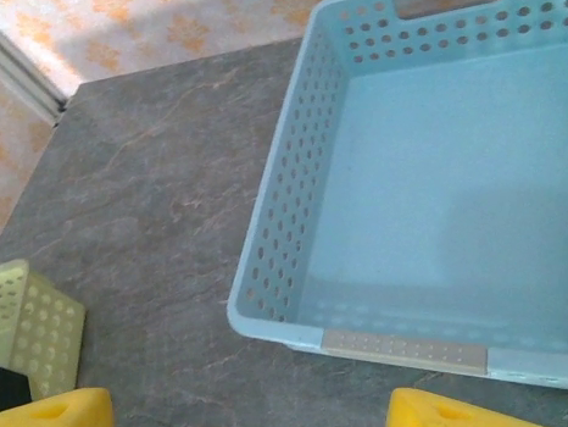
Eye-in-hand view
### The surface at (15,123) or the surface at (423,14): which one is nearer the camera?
the surface at (423,14)

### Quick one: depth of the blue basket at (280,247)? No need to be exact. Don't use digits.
thirty-four centimetres

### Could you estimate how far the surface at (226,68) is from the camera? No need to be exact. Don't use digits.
fifty-six centimetres

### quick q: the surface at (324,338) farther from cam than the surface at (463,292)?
no

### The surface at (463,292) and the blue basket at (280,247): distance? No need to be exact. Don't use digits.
twelve centimetres

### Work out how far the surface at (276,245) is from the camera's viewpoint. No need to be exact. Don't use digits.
thirty-three centimetres

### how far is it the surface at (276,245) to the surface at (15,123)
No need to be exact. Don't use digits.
fifty-five centimetres

